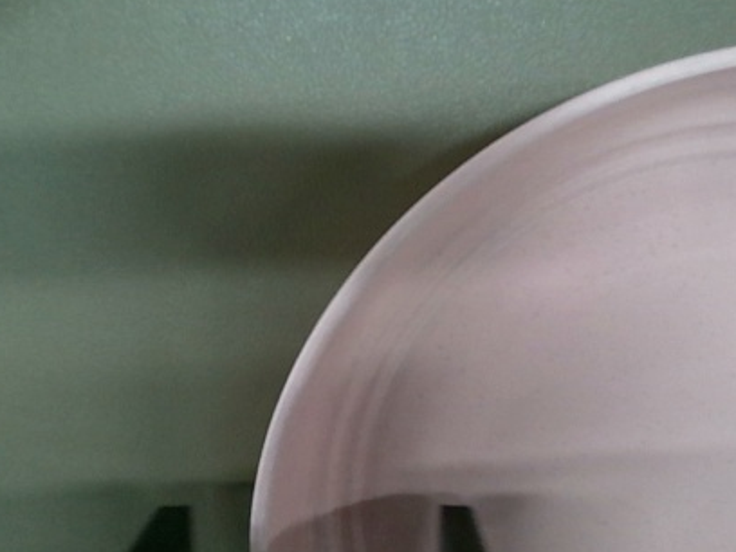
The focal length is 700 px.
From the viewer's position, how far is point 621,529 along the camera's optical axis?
0.161 metres

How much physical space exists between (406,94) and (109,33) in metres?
0.059

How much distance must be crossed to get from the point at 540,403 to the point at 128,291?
3.60 inches

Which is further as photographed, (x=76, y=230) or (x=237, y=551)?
(x=237, y=551)

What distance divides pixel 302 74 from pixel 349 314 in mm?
48

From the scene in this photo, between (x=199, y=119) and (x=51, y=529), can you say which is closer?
(x=199, y=119)

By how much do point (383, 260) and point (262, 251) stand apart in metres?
0.031

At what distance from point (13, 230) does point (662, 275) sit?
0.135 metres

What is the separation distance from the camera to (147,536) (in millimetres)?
141

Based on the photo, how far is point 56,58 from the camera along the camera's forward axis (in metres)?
0.134

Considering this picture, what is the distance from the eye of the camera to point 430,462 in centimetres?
15.7

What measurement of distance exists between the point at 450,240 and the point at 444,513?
2.35 inches

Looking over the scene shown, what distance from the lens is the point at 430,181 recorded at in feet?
0.466

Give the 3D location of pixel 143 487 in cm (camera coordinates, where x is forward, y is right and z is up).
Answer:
(15.9, -5.2, -4.9)

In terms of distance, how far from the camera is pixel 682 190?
0.452 ft

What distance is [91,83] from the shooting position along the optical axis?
136 millimetres

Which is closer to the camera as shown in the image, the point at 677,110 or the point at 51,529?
the point at 677,110

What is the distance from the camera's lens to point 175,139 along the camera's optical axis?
0.455 ft

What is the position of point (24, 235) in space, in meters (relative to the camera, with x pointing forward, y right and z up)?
(0.143, -0.071, 0.008)

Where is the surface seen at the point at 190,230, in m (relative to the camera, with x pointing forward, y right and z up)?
(0.144, -0.037, 0.009)

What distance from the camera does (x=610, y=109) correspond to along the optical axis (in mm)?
123
